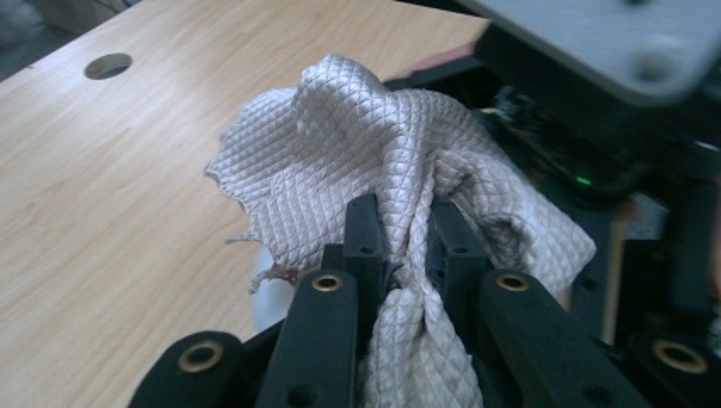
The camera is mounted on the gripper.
Judging by eye, the tabletop at [111, 221] is 279 millimeters from the camera.
The distance from the tabletop at [111, 221] to the surface at [68, 107] is 169 millimeters.
The scene depth at the surface at [68, 107] is 362 millimeters.
The camera is separated from the surface at [55, 19] by 1525 millimeters.
Measured from the camera, the surface at [516, 75] is 83 millimeters away.
Comparing how far the surface at [340, 323] and the surface at [169, 80] are from the camera, the nearer is the surface at [340, 323].
